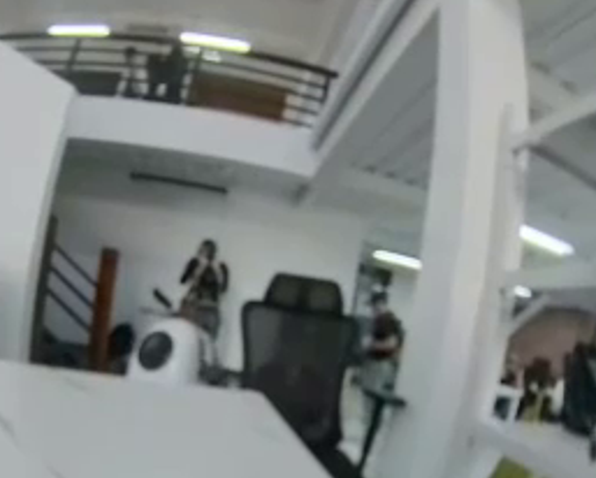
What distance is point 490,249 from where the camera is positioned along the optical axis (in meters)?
1.012

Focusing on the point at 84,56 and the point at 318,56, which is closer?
the point at 84,56

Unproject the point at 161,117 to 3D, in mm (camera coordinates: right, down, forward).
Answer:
(-1279, -1220, 3305)

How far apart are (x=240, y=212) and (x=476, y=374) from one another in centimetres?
379.0

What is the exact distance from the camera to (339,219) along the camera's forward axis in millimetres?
4764

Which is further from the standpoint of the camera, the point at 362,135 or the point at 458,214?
the point at 362,135

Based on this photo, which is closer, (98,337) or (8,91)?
(8,91)

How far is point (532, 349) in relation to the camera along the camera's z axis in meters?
5.326

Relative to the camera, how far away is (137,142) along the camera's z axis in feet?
10.534

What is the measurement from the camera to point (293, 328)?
1.413m

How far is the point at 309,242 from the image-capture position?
4.592m

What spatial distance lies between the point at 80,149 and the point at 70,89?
6.750 feet

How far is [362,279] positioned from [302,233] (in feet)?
3.716

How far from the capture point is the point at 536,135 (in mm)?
919

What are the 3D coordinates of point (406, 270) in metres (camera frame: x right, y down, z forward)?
(1.662, 0.434, 5.291)

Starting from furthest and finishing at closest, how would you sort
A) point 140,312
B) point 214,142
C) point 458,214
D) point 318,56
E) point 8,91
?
1. point 318,56
2. point 140,312
3. point 214,142
4. point 8,91
5. point 458,214

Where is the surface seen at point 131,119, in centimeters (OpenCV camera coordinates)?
(-156.1, -121.5, 323.7)

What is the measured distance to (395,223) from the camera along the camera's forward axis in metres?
5.154

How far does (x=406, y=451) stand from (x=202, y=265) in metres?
2.992

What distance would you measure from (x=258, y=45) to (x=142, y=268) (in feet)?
15.054

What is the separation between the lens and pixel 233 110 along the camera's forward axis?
12.334 feet

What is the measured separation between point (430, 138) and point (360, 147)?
22.36 inches

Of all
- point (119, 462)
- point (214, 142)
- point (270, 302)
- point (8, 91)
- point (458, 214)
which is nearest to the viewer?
point (119, 462)
